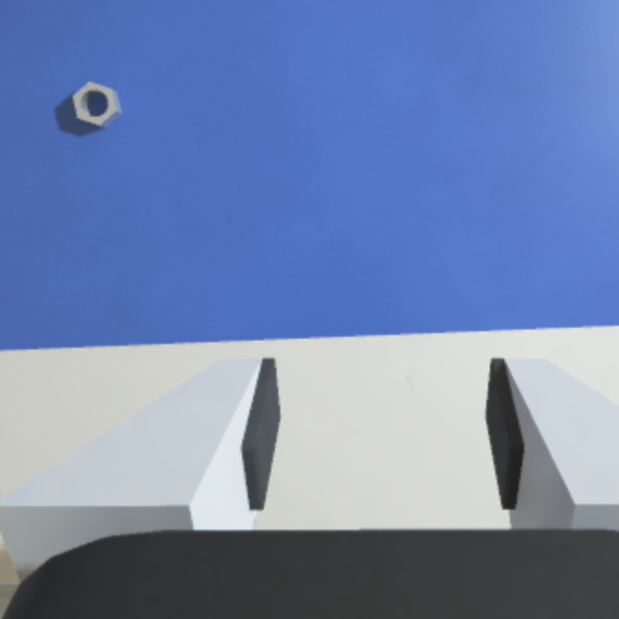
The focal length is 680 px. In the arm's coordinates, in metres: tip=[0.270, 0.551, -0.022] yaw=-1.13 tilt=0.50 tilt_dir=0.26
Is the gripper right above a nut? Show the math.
Nut: pixel (84, 99)
Spot straight below the gripper: (360, 333)
Error right in the image ≈ -0.069 m
Error up in the image ≈ 0.061 m
Image right, in the arm's axes = (cos(yaw), sin(yaw)) = (cos(-1.13), sin(-1.13)) = (0.427, -0.904)
Image up, in the arm's axes = (-sin(yaw), cos(yaw)) = (0.904, 0.427)
Move = error right × image right + error up × image up = -0.069 × (0.427, -0.904) + 0.061 × (0.904, 0.427) = (0.026, 0.088) m
New position = tip + move = (0.270, 0.551) + (0.026, 0.088) = (0.296, 0.639) m
Distance to move = √(0.026² + 0.088²) = 0.092 m
Lined up (within 0.02 m)? 0.092 ≥ 0.02, so no
